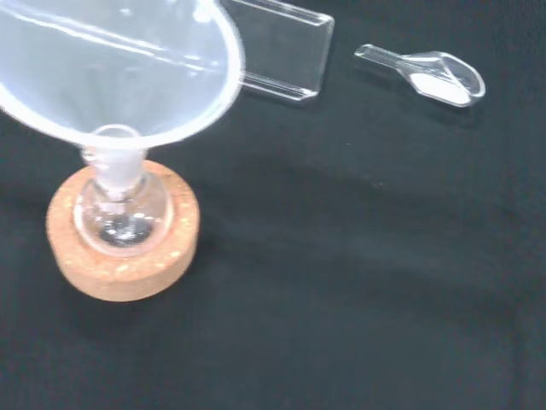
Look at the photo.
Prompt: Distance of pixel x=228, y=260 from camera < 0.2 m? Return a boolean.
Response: False

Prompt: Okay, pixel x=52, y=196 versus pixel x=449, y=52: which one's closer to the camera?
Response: Pixel x=52, y=196

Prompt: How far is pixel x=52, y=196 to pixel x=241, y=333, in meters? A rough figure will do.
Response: About 0.14 m

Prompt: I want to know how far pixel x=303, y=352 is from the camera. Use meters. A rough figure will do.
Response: About 0.30 m

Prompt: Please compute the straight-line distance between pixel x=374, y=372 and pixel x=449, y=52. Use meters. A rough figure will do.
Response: About 0.30 m

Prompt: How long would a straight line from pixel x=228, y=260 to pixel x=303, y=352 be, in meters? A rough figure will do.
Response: About 0.07 m

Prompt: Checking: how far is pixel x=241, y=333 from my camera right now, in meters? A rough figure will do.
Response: About 0.30 m

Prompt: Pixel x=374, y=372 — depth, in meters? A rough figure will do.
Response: About 0.30 m

